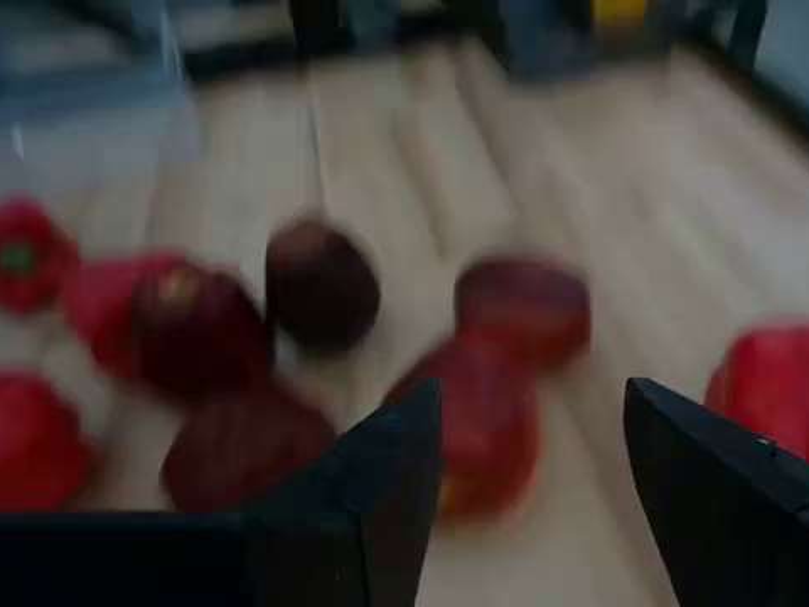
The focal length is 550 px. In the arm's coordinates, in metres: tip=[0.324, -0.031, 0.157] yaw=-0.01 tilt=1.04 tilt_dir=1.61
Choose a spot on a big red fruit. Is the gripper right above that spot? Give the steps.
Big red fruit: at (803, 386)
Spot straight below the gripper: (541, 591)
Gap right in the image ≈ 0.111 m
Gap up in the image ≈ 0.062 m
Image right, in the arm's axes = (cos(yaw), sin(yaw)) = (cos(-0.01), sin(-0.01)) = (1.000, -0.010)
Image up, in the arm's axes = (-sin(yaw), cos(yaw)) = (0.010, 1.000)
Move = gap right · image right + gap up · image up = 0.111 · (1.000, -0.010) + 0.062 · (0.010, 1.000) = (0.112, 0.061) m
Goal = tip + move = (0.324, -0.031) + (0.112, 0.061) = (0.436, 0.030) m
Length of the move = √(0.112² + 0.061²) = 0.128 m
Lined up (within 0.02 m)? 0.128 ≥ 0.02, so no
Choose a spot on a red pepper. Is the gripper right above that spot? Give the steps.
Red pepper: at (12, 253)
Spot straight below the gripper: (541, 591)
Gap right in the image ≈ -0.324 m
Gap up in the image ≈ 0.186 m
Image right, in the arm's axes = (cos(yaw), sin(yaw)) = (cos(-0.01), sin(-0.01)) = (1.000, -0.010)
Image up, in the arm's axes = (-sin(yaw), cos(yaw)) = (0.010, 1.000)
Move = gap right · image right + gap up · image up = -0.324 · (1.000, -0.010) + 0.186 · (0.010, 1.000) = (-0.322, 0.189) m
Goal = tip + move = (0.324, -0.031) + (-0.322, 0.189) = (0.002, 0.158) m
Length of the move = √((-0.322)² + 0.189²) = 0.373 m
Lined up (within 0.02 m)? 0.373 ≥ 0.02, so no
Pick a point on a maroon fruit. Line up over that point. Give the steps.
Maroon fruit: at (322, 292)
Spot straight below the gripper: (541, 591)
Gap right in the image ≈ -0.110 m
Gap up in the image ≈ 0.136 m
Image right, in the arm's axes = (cos(yaw), sin(yaw)) = (cos(-0.01), sin(-0.01)) = (1.000, -0.010)
Image up, in the arm's axes = (-sin(yaw), cos(yaw)) = (0.010, 1.000)
Move = gap right · image right + gap up · image up = -0.110 · (1.000, -0.010) + 0.136 · (0.010, 1.000) = (-0.109, 0.137) m
Goal = tip + move = (0.324, -0.031) + (-0.109, 0.137) = (0.215, 0.106) m
Length of the move = √((-0.109)² + 0.137²) = 0.175 m
Lined up before moving (within 0.02 m)? 0.175 ≥ 0.02, so no
